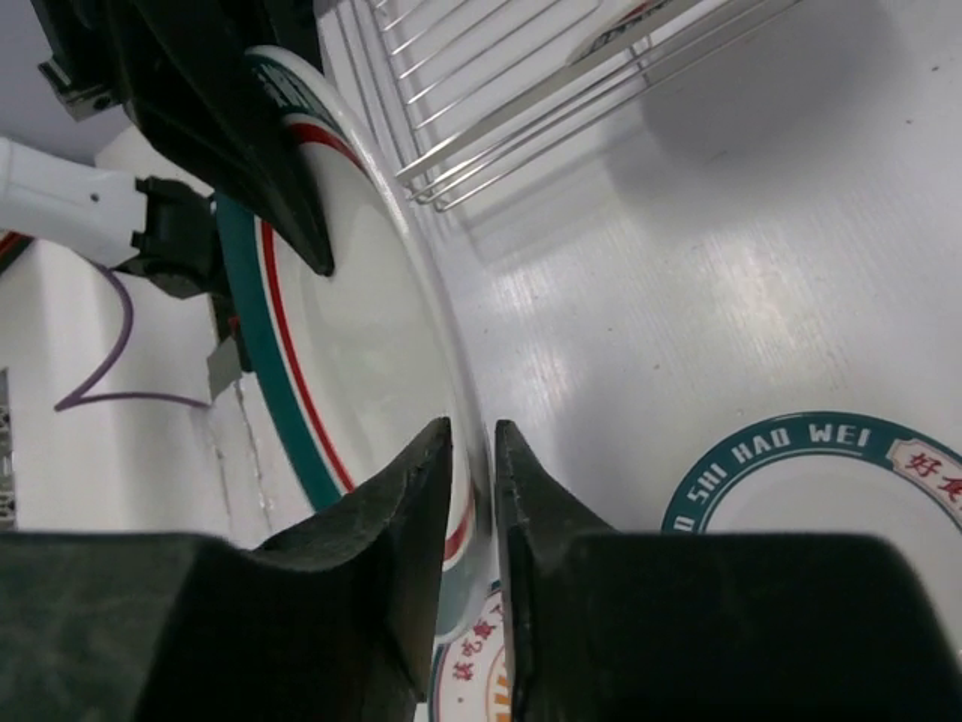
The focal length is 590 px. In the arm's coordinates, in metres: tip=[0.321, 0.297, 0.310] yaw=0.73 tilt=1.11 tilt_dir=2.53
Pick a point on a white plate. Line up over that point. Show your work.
White plate: pixel (355, 349)
Going straight down, the gripper lands at: (472, 431)
Error right in the picture ≈ -0.074 m
Error up in the picture ≈ 0.036 m
Picture right, in the arm's axes = (cos(yaw), sin(yaw)) = (cos(0.73), sin(0.73)) = (0.745, 0.667)
Picture up, in the arm's axes = (-sin(yaw), cos(yaw)) = (-0.667, 0.745)
Move = error right * picture right + error up * picture up = -0.074 * (0.745, 0.667) + 0.036 * (-0.667, 0.745) = (-0.079, -0.023) m
New position = tip + move = (0.321, 0.297) + (-0.079, -0.023) = (0.242, 0.274) m
Distance to move = sqrt((-0.079)^2 + (-0.023)^2) = 0.082 m
Already lined up (within 0.02 m)? 0.082 >= 0.02, so no
